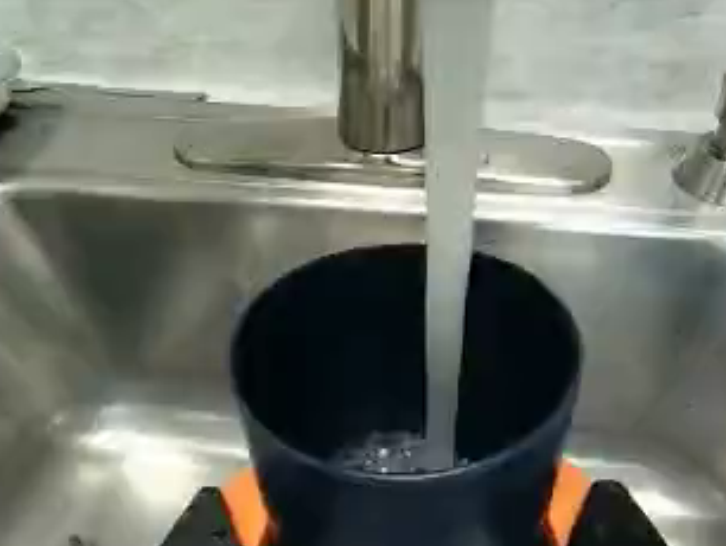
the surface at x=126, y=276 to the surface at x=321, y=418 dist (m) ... 0.256
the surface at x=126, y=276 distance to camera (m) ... 0.371
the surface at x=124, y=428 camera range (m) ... 0.428
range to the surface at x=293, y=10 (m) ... 0.389
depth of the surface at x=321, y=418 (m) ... 0.157
